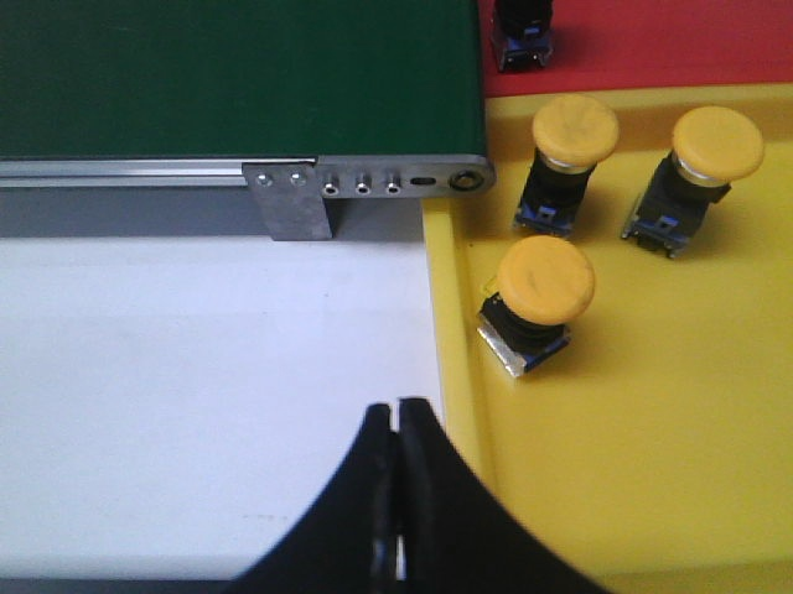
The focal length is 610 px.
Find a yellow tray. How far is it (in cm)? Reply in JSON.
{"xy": [639, 451], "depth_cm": 28.2}
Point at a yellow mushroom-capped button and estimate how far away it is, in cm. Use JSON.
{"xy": [547, 277], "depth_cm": 23.7}
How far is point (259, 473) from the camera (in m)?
0.283
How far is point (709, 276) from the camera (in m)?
0.318
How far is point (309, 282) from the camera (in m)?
0.325
